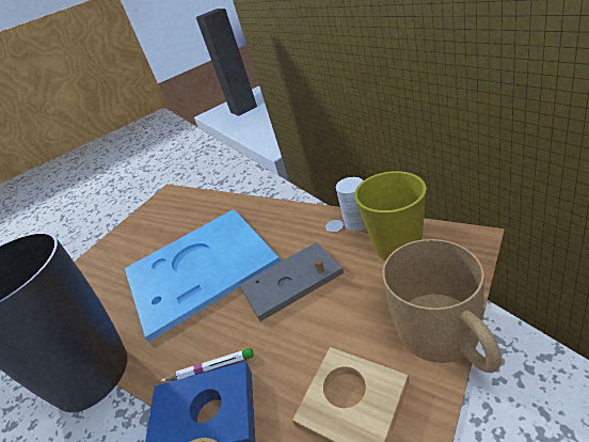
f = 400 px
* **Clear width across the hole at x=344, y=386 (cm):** 3
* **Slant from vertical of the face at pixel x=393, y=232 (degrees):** 8
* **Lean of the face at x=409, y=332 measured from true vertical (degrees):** 3
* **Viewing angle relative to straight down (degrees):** 53
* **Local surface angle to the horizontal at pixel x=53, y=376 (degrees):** 85
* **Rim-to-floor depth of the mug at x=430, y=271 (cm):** 7
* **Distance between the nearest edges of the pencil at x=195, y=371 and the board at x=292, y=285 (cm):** 3
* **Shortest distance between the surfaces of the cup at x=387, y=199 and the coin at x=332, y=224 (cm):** 5
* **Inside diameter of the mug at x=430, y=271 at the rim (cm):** 7
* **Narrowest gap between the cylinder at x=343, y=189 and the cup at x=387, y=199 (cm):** 2
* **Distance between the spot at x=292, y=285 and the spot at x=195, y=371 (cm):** 13
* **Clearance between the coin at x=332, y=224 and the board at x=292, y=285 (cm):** 3
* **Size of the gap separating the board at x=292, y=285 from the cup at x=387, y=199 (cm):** 4
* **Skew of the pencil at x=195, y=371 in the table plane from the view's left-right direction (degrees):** 11
